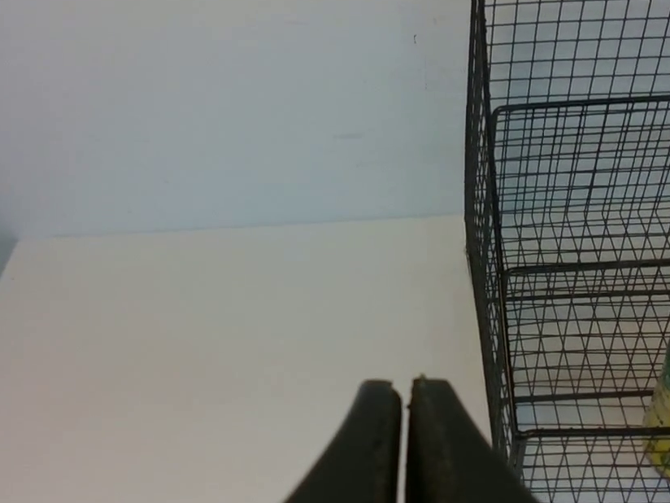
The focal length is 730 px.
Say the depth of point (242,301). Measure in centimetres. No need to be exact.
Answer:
About 56 cm
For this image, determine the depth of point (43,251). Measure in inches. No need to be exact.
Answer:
About 24 in
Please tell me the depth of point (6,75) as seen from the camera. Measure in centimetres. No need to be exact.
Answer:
About 52 cm
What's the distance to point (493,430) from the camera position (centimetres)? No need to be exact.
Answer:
About 44 cm
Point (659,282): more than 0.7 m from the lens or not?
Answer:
No
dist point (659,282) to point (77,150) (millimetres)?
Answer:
About 443 mm
